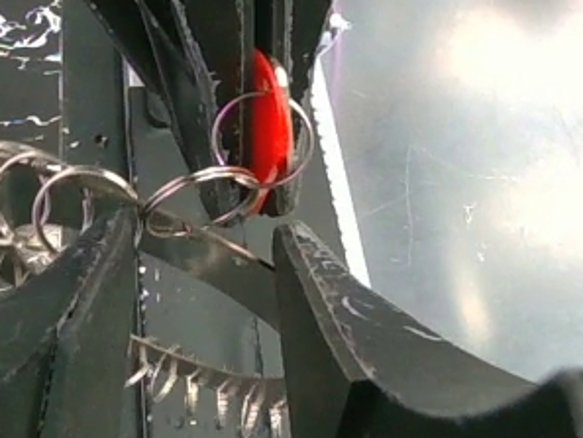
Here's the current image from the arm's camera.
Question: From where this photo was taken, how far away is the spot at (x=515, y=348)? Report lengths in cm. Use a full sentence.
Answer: The distance between the lens and the spot at (x=515, y=348) is 44.9 centimetres.

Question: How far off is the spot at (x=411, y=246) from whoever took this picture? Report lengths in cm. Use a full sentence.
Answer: The spot at (x=411, y=246) is at a depth of 46.5 centimetres.

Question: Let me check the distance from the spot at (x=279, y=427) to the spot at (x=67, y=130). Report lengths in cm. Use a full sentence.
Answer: From the spot at (x=279, y=427) to the spot at (x=67, y=130) it is 21.1 centimetres.

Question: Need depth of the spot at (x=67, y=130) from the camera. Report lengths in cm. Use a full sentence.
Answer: In this image, the depth of the spot at (x=67, y=130) is roughly 45.2 centimetres.

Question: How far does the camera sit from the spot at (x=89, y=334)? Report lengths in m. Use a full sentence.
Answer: The camera sees the spot at (x=89, y=334) at a depth of 0.113 metres.

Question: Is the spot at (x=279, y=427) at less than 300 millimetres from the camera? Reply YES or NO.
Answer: NO

